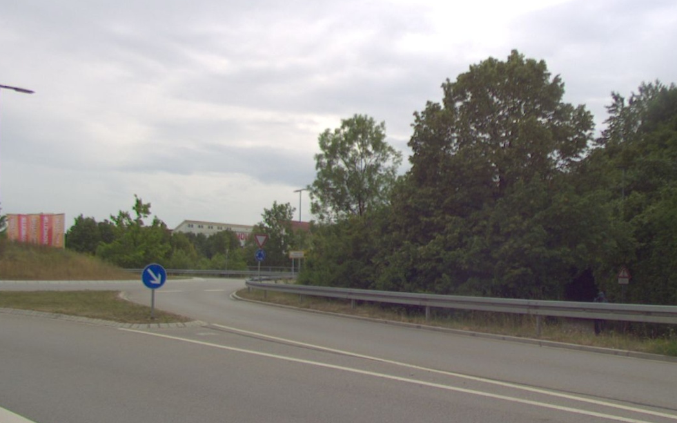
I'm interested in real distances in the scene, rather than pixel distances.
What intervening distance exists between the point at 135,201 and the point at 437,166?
63787mm

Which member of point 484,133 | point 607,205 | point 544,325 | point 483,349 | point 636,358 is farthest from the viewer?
point 484,133

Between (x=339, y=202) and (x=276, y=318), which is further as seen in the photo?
(x=339, y=202)

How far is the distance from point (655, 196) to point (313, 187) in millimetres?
16655

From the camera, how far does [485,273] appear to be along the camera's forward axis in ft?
63.7

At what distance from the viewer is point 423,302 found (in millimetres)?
17017

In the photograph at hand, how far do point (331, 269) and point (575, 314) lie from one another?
43.4 ft

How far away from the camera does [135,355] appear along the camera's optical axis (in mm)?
10351

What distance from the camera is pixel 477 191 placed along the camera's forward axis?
19.8 metres

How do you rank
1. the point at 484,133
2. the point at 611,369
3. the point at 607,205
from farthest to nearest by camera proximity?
the point at 484,133
the point at 607,205
the point at 611,369

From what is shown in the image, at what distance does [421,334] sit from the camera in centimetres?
1396

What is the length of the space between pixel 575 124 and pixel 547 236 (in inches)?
194

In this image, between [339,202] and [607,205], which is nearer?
[607,205]

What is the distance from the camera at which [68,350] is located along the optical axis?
1101cm

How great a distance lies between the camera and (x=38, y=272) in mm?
41019

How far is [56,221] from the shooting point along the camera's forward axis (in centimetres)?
8183

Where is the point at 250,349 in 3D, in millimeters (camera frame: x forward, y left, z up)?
(10721, 1441, -2235)

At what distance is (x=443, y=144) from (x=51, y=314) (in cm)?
1315

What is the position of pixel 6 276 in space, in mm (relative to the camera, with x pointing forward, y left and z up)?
(39082, 19133, -3775)

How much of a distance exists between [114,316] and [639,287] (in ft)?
62.5

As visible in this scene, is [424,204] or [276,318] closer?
[276,318]

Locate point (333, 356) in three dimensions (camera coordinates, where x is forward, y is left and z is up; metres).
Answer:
(9.86, 0.06, -2.17)

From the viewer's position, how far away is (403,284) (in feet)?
63.6
